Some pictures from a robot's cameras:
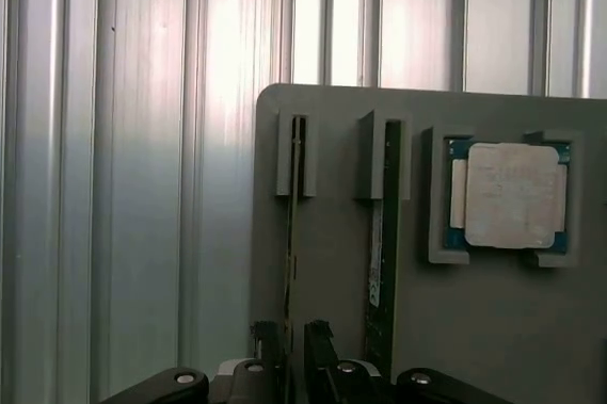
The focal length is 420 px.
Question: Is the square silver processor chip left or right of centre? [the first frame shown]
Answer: right

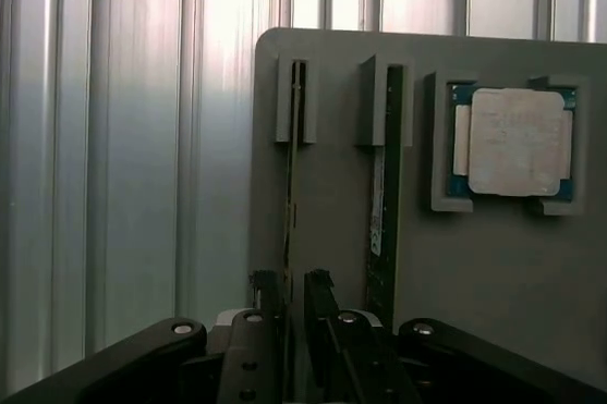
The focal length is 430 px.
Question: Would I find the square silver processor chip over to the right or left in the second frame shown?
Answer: right

